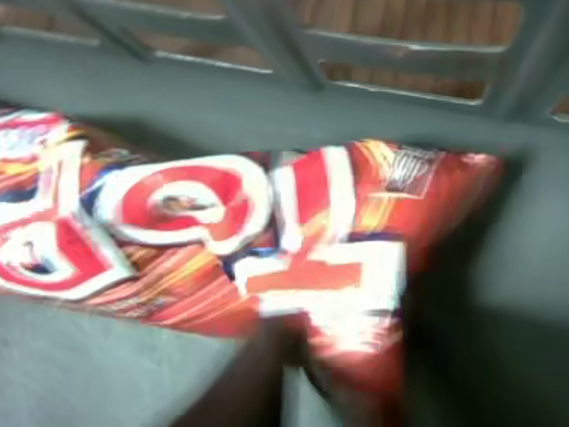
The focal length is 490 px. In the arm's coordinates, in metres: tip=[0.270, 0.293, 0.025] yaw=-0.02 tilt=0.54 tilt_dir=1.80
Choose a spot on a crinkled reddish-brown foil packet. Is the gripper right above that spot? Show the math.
Crinkled reddish-brown foil packet: at (6, 204)
Spot straight below the gripper: (329, 330)
Error right in the image ≈ -0.056 m
Error up in the image ≈ 0.025 m
Image right, in the arm's axes = (cos(yaw), sin(yaw)) = (cos(-0.02), sin(-0.02)) = (1.000, -0.020)
Image up, in the arm's axes = (-sin(yaw), cos(yaw)) = (0.020, 1.000)
Move = error right · image right + error up · image up = -0.056 · (1.000, -0.020) + 0.025 · (0.020, 1.000) = (-0.056, 0.026) m
New position = tip + move = (0.270, 0.293) + (-0.056, 0.026) = (0.214, 0.319) m
Length of the move = √((-0.056)² + 0.026²) = 0.062 m
Lined up (within 0.02 m)? 0.062 ≥ 0.02, so no
